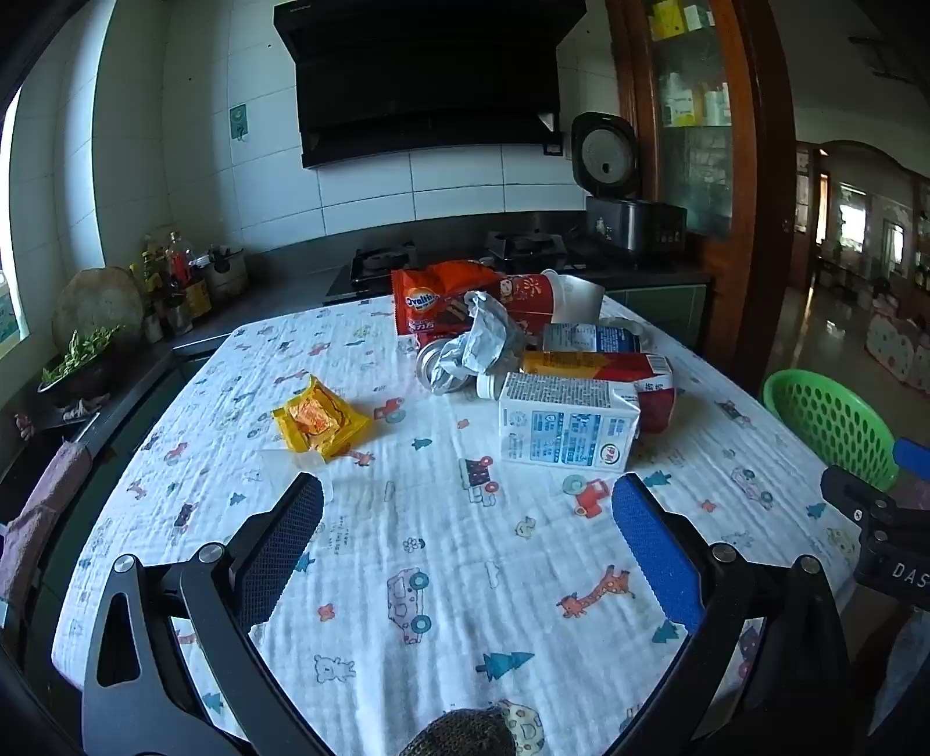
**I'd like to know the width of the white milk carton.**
Roughly 7.1 cm.

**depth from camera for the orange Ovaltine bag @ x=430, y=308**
Roughly 34.2 cm.

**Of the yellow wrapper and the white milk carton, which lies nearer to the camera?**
The white milk carton is closest.

